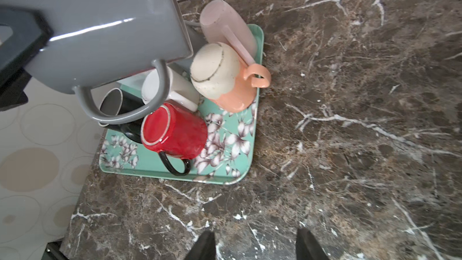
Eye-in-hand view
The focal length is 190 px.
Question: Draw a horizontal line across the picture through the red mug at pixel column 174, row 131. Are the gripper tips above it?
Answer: No.

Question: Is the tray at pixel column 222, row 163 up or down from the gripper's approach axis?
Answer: Move down.

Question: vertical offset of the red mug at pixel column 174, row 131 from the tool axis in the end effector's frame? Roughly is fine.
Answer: The gripper should go 6 centimeters down.

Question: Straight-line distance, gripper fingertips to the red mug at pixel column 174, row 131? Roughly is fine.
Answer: Approximately 27 centimeters.

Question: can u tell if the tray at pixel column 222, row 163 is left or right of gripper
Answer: Pretty sure it's left.

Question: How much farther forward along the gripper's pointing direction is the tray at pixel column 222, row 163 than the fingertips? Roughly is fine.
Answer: Roughly 23 centimeters ahead of the tips.

